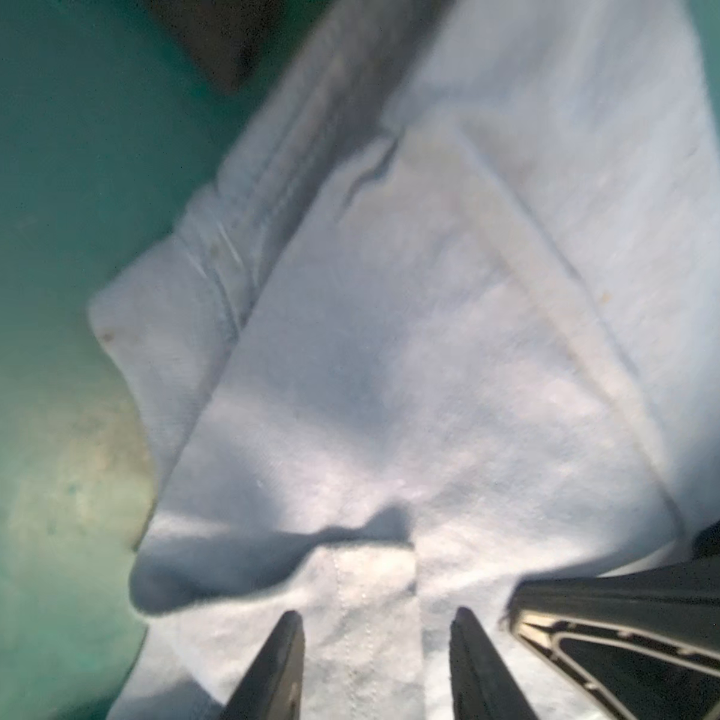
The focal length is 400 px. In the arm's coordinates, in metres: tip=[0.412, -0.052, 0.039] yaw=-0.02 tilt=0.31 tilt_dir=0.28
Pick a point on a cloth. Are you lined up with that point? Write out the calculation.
Cloth: at (505, 386)
Spot straight below the gripper: (351, 543)
Gap right in the picture ≈ 0.043 m
Gap up in the picture ≈ 0.040 m
Picture right, in the arm's axes = (cos(yaw), sin(yaw)) = (cos(-0.02), sin(-0.02)) = (1.000, -0.020)
Picture up, in the arm's axes = (-sin(yaw), cos(yaw)) = (0.020, 1.000)
Move = gap right × picture right + gap up × picture up = 0.043 × (1.000, -0.020) + 0.040 × (0.020, 1.000) = (0.044, 0.039) m
New position = tip + move = (0.412, -0.052) + (0.044, 0.039) = (0.456, -0.013) m
Distance to move = √(0.044² + 0.039²) = 0.059 m
Lined up (within 0.02 m)? 0.059 ≥ 0.02, so no
